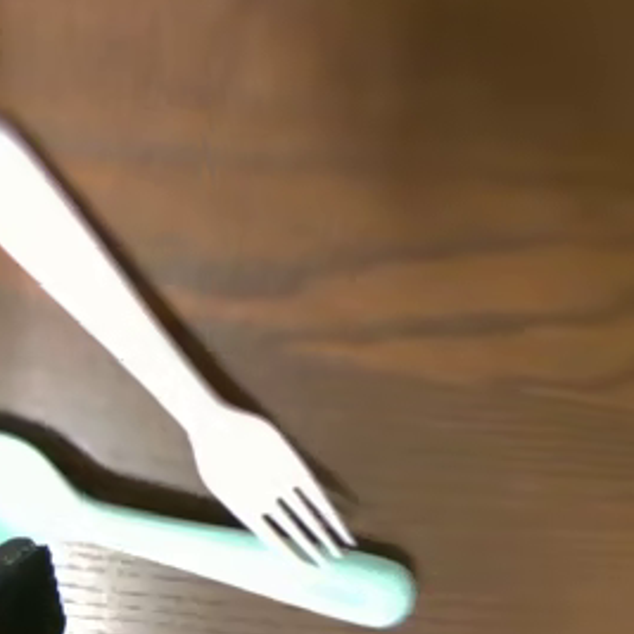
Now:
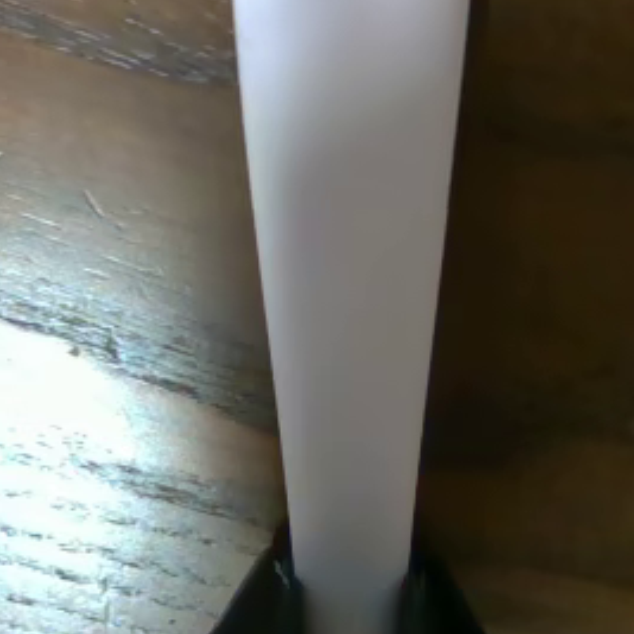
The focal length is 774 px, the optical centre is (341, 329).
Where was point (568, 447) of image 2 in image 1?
[320, 283]
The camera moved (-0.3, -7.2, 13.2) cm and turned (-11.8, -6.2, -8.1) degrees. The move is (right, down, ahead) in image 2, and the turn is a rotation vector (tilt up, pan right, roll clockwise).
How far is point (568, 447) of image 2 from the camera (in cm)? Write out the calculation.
Match in image 1: (320, 283)
Lens distortion: small
With the camera's turn undone = (320, 283) rotated by (11.8, 6.2, 8.1) degrees = (423, 122)
Parallax in y = 122 - 447 = -325 px
Pixels from centre = 122 - 329 = -207 px
Depth = (focal length · move down - pixels from centre · move ahead) / parallax = (774 · (-7.2) - (-207) · 13.2) / (-325) = (-5572.8 - (-2732.4)) / (-325) = -2840.4 / (-325) = 8.7 cm
